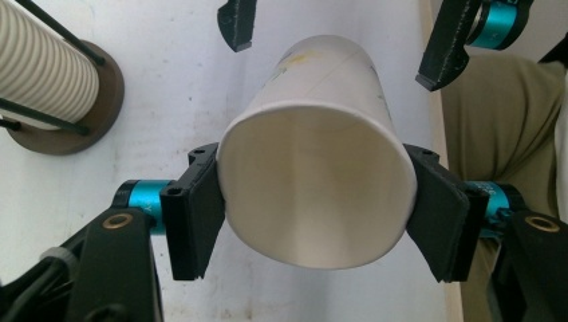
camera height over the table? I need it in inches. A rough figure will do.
It's 9 inches up.

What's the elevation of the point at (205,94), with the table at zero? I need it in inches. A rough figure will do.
Its height is 0 inches.

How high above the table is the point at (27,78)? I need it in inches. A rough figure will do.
It's 3 inches up.

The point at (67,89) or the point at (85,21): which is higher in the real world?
The point at (67,89) is higher.

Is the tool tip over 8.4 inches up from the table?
no

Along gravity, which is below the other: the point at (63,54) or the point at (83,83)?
It's the point at (83,83).

